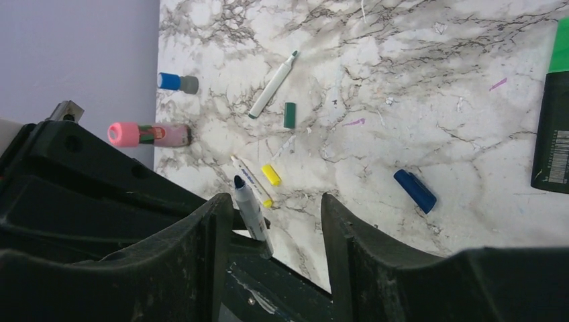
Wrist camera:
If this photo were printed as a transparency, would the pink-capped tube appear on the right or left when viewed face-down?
right

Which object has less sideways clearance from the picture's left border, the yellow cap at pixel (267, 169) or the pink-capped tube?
the pink-capped tube

